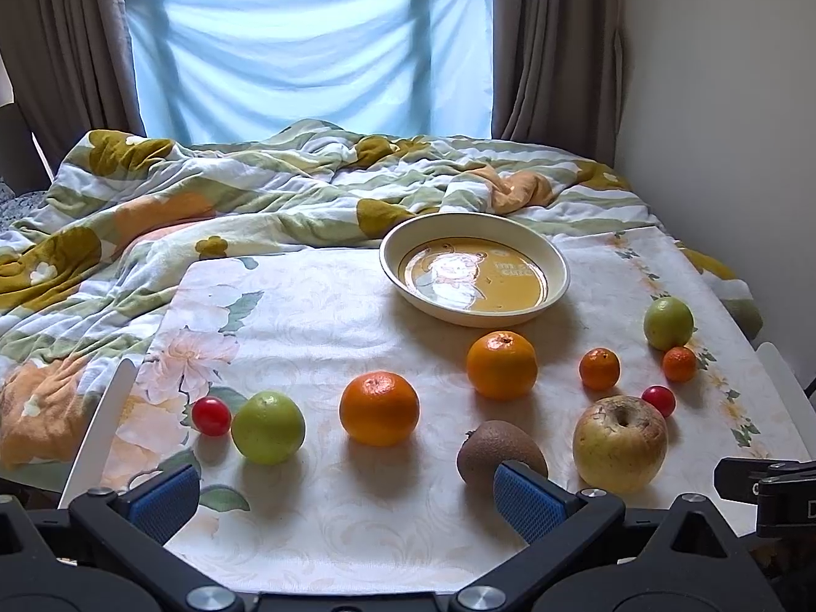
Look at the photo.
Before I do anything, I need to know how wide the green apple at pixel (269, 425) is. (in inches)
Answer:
About 2.0 inches
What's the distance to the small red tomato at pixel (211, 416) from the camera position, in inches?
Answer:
About 13.2 inches
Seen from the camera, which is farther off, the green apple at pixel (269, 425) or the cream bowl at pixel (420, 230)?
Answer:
The cream bowl
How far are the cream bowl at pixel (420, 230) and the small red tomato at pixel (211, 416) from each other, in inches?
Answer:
About 12.6 inches
